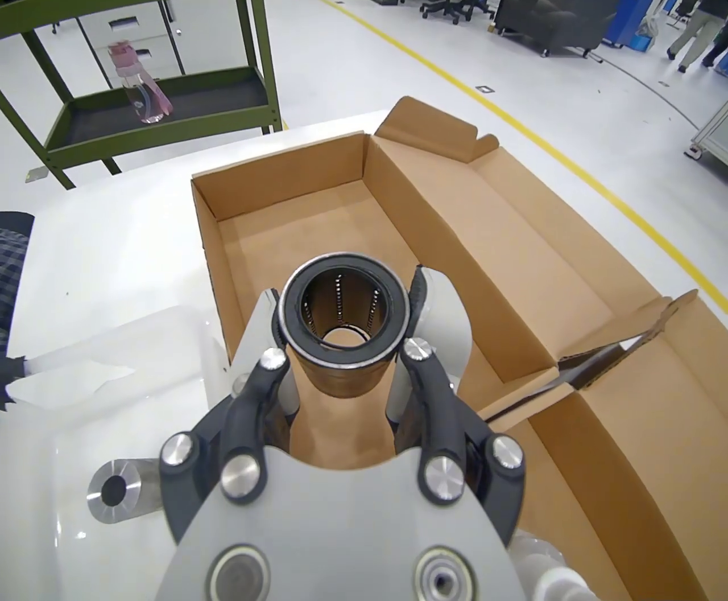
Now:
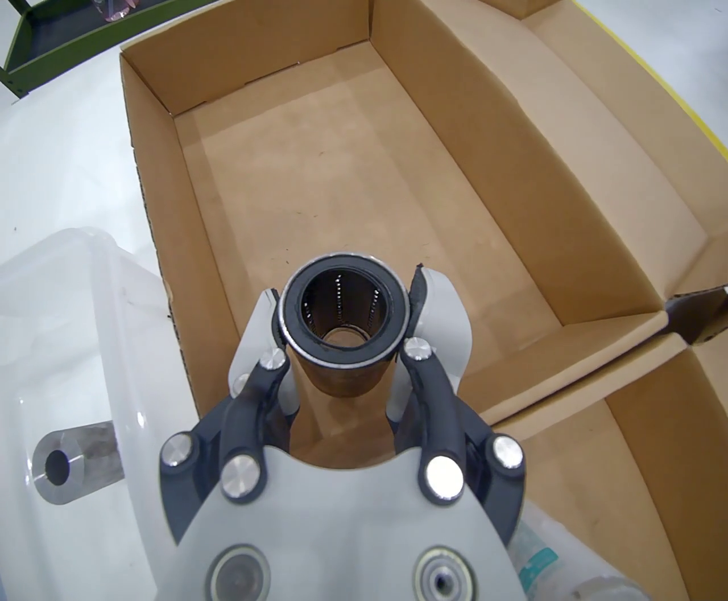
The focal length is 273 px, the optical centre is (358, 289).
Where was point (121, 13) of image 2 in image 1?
[156, 118]
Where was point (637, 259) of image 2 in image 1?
[533, 333]
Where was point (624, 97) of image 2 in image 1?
[542, 217]
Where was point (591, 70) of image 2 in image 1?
[517, 199]
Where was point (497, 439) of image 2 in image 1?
on the gripper
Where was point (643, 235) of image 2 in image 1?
[538, 318]
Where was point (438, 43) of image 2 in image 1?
[408, 192]
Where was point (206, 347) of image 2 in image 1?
hidden
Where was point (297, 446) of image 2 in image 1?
hidden
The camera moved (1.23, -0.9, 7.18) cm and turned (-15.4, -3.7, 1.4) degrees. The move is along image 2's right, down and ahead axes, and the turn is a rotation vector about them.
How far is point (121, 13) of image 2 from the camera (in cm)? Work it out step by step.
Match in image 1: (156, 118)
Lens distortion: too large to triangulate
Depth by eye: about 59.7 cm
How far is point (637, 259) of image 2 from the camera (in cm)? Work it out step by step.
Match in image 1: (533, 333)
Lens distortion: too large to triangulate
Depth by eye: about 11.8 cm
